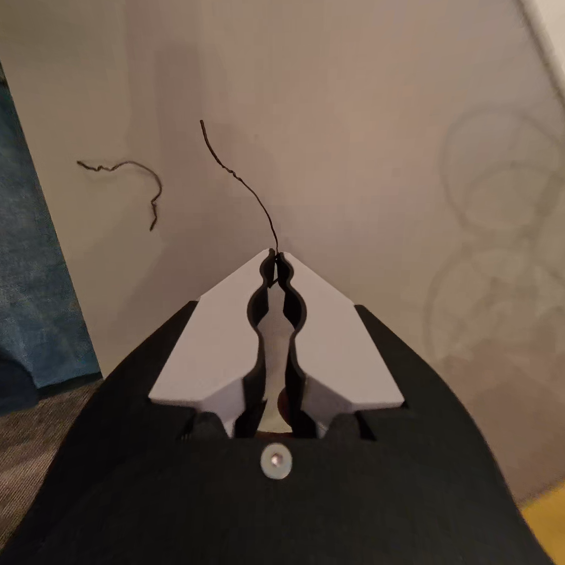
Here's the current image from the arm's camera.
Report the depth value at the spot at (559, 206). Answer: roughly 22.3 centimeters
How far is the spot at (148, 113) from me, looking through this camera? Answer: roughly 18.3 centimeters
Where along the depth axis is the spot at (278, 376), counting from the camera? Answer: roughly 18.5 centimeters
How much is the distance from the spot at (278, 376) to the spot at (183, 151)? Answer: roughly 17.2 centimeters
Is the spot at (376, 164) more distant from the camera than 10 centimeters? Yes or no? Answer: yes
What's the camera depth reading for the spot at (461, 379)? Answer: roughly 20.3 centimeters
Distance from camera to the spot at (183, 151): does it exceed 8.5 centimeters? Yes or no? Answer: yes
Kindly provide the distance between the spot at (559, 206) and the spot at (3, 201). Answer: roughly 43.5 centimeters
